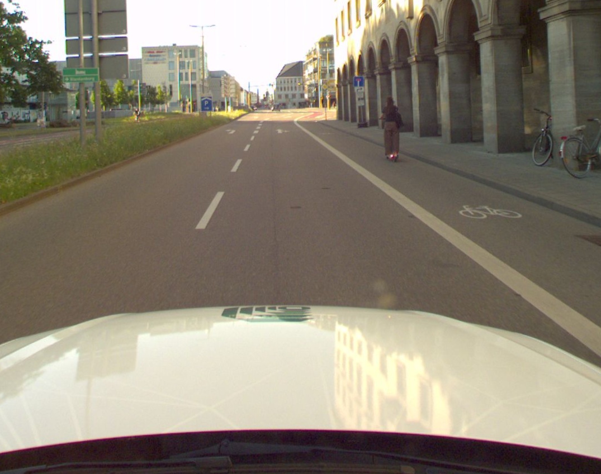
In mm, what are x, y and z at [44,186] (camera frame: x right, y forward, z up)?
(-4588, 9438, 850)

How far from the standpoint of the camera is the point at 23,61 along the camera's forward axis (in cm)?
4666

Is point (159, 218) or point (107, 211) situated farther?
point (107, 211)

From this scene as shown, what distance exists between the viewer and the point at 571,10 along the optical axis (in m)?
9.92

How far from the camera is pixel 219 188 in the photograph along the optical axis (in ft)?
32.9

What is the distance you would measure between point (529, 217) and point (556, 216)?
0.36m

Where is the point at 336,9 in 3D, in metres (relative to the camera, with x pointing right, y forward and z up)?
(3.03, 42.76, 18.56)

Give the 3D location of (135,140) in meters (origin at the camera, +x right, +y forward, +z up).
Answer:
(-5.20, 16.37, 2.90)

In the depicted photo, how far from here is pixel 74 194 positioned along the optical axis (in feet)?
30.5

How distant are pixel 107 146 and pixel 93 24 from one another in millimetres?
4840

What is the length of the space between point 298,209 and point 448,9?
11636 mm

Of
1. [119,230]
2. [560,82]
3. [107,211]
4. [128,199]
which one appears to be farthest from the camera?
[560,82]

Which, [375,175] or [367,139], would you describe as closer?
[375,175]

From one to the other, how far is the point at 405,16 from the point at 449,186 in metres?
13.1

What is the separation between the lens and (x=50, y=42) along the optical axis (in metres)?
48.7

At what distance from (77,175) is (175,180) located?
2041 mm

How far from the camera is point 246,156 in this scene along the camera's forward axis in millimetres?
16163

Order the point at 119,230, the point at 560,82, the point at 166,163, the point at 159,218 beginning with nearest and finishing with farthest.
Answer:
1. the point at 119,230
2. the point at 159,218
3. the point at 560,82
4. the point at 166,163

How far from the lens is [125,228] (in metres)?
6.85

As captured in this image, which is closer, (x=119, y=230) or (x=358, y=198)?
(x=119, y=230)

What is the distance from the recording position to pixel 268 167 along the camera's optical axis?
13371 mm

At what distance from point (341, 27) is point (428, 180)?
1287 inches

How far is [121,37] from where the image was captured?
15.8 meters
